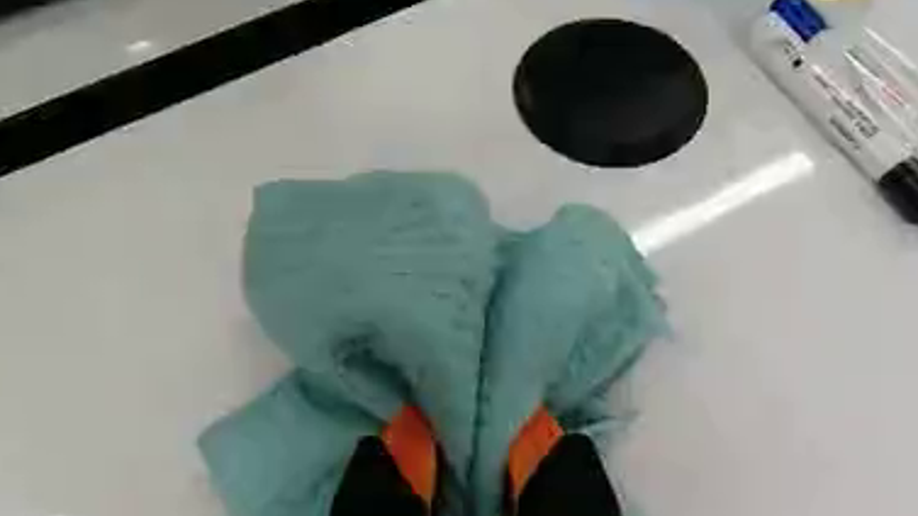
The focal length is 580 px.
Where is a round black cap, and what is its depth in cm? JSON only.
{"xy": [609, 91], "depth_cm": 27.2}
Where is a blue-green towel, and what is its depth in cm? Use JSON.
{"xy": [398, 298], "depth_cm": 14.6}
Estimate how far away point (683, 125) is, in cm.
26.4
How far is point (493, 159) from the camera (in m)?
0.26
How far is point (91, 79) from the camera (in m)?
0.27
